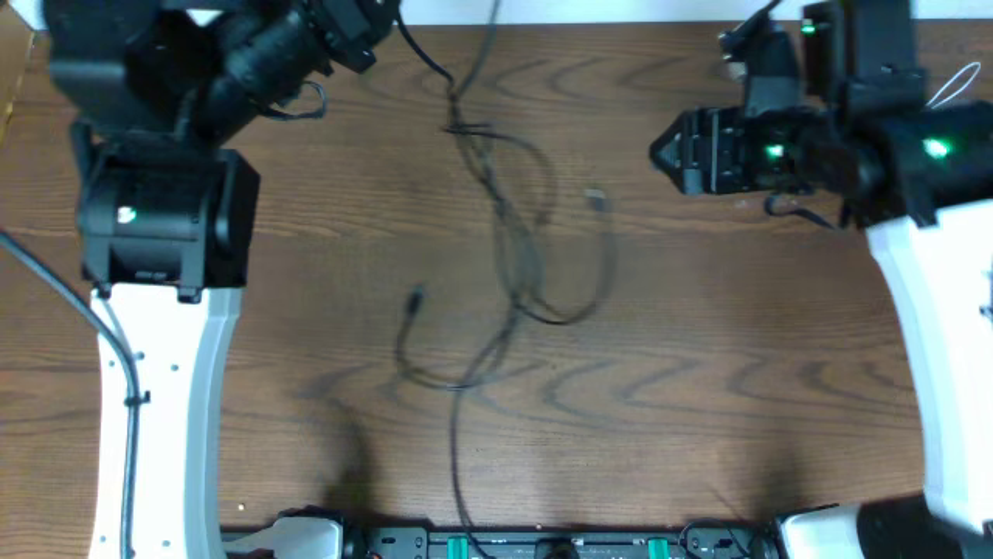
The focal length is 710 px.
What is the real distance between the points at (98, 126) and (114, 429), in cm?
15.7
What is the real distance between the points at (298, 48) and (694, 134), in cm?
30.8
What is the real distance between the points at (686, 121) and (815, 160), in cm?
11.0
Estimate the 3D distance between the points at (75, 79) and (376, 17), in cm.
17.4
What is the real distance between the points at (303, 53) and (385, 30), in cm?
5.4
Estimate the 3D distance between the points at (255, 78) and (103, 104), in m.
0.090
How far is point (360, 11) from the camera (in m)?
0.419
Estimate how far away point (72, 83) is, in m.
0.315
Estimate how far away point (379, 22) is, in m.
0.428
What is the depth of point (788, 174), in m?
0.513
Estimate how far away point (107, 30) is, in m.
0.316
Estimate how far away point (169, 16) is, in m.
0.328
